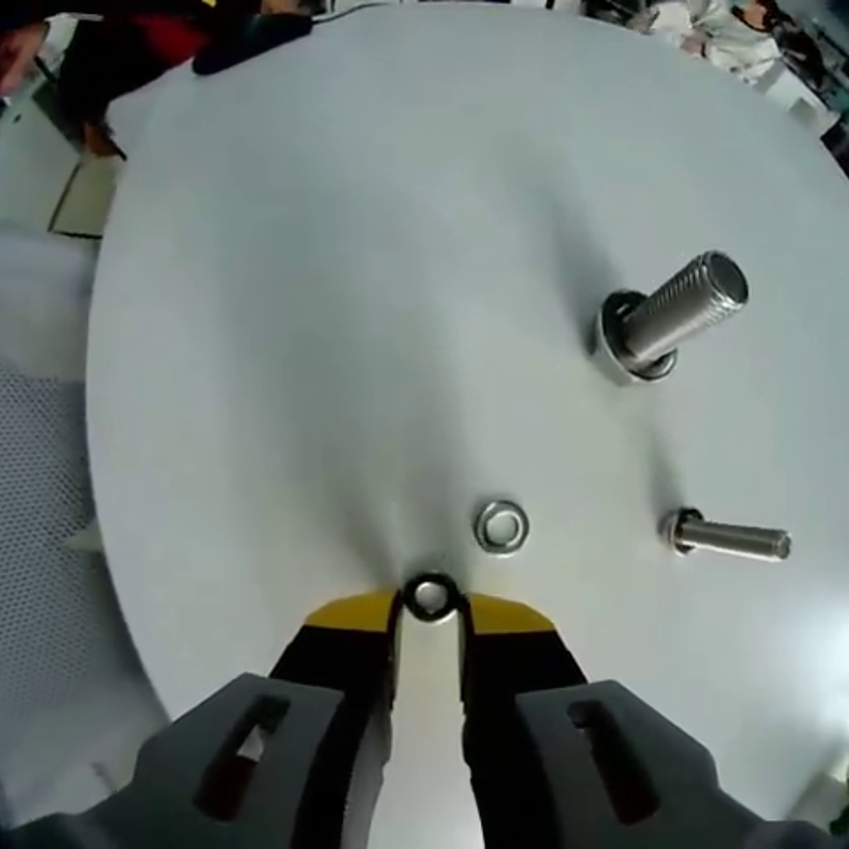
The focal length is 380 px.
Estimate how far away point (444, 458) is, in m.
0.125
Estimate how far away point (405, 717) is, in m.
0.112
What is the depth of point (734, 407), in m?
0.126
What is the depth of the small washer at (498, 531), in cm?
12.7
